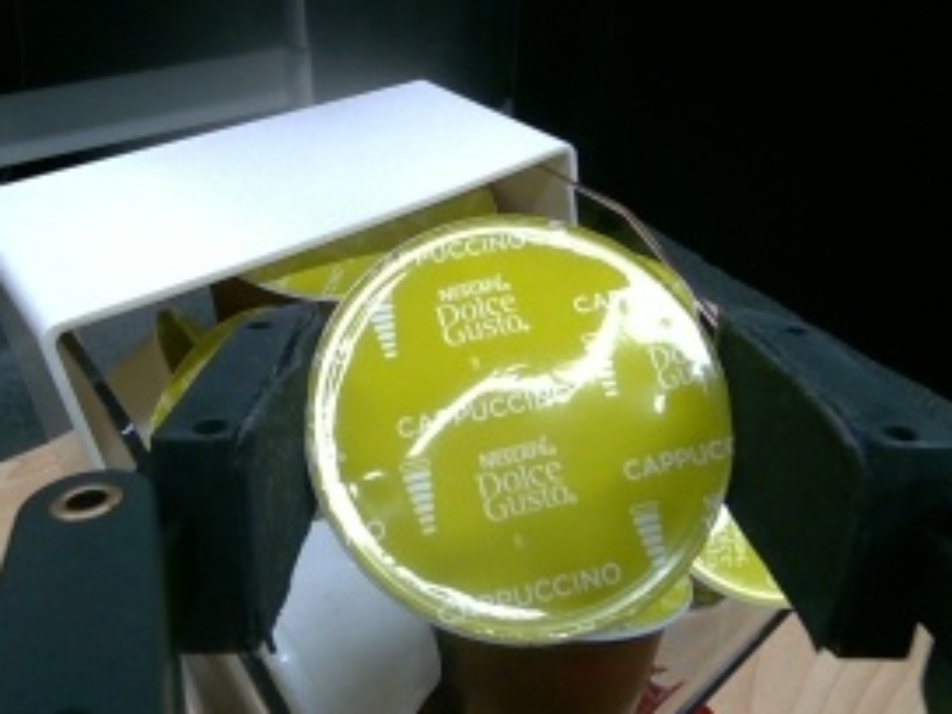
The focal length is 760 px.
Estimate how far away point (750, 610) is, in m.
0.148
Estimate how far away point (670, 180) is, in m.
1.616
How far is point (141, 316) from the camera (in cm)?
16.5
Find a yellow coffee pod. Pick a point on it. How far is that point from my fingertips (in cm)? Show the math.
Where the fingertips would meet: at (506, 369), depth: about 11.4 cm
Yellow coffee pod: at (519, 446), depth: about 7.8 cm
Forward = object depth - fingertip depth = 7.8 - 11.4 = -3.6 cm
Right of the fingertips: about -0.2 cm
Down from the fingertips: about 0.6 cm
Straight-line distance = sqrt(forward^2 + right^2 + down^2) = sqrt((-3.6)^2 + (-0.2)^2 + 0.6^2) = 3.7 cm
